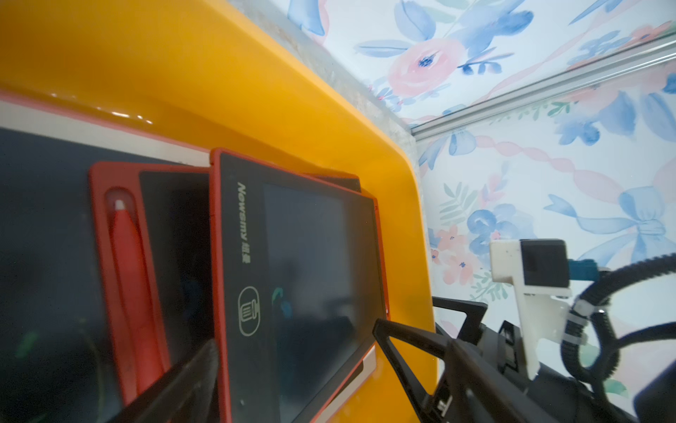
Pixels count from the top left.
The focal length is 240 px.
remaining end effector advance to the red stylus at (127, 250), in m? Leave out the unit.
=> 0.023
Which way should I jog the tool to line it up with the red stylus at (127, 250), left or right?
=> left
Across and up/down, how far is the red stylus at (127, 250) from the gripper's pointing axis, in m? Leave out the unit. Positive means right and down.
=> (-0.089, -0.029)
